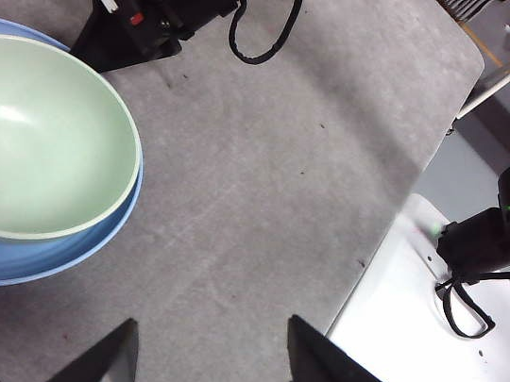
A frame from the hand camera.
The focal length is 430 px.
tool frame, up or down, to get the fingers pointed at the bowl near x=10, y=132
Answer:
Up
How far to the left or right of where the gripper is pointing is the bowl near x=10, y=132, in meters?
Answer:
0.139 meters left
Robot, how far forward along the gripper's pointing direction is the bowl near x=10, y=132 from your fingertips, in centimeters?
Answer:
Approximately 19.0 centimeters
